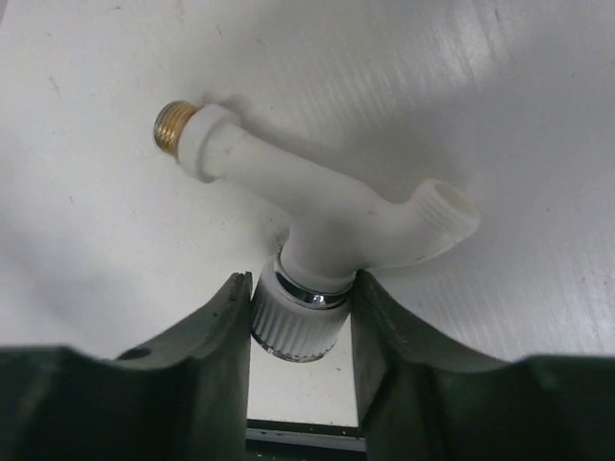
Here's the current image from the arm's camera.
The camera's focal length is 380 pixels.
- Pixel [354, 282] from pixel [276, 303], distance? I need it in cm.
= 2.8
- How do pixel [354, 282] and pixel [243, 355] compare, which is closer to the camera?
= pixel [243, 355]
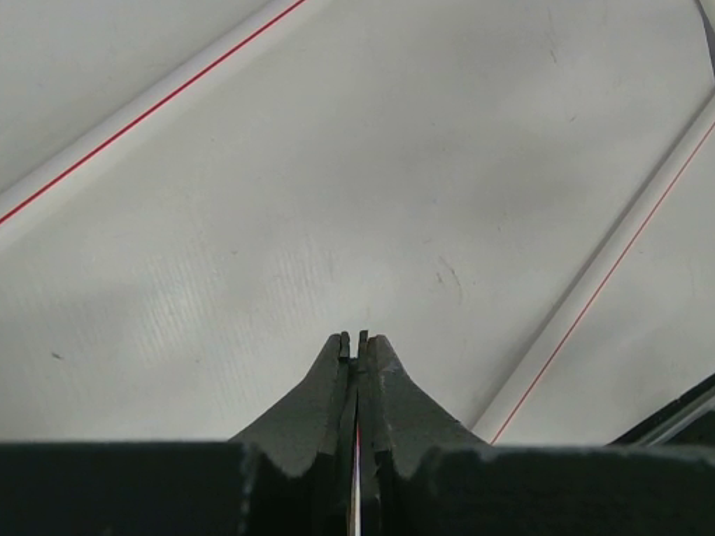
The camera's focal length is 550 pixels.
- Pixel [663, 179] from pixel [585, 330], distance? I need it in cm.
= 20.4
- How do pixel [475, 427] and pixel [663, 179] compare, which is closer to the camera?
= pixel [475, 427]
